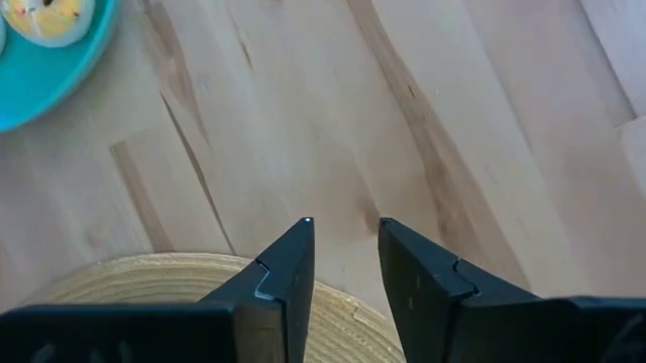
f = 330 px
whats the distance gripper tips -> the donut near [52, 21]
19.3 centimetres

